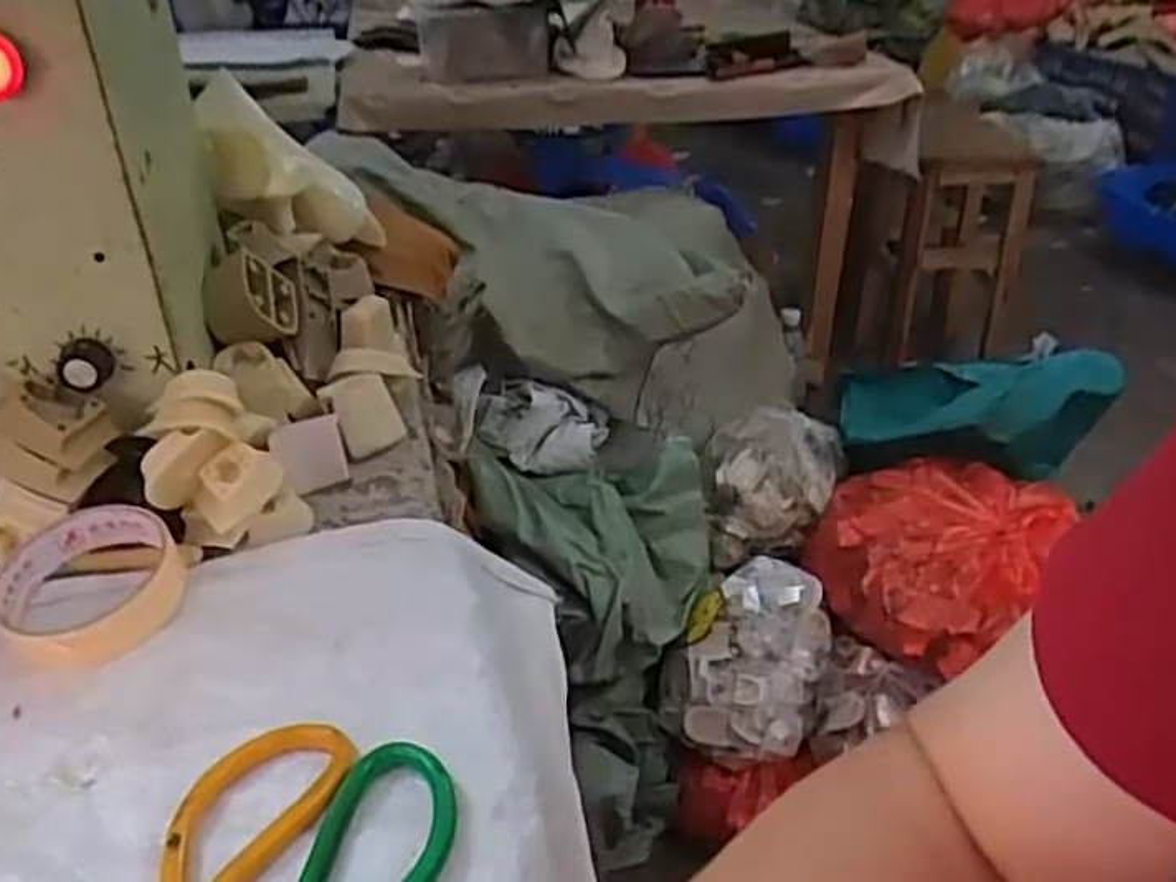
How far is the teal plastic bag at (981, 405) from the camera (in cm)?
135.4
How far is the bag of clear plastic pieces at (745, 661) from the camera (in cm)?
115.9
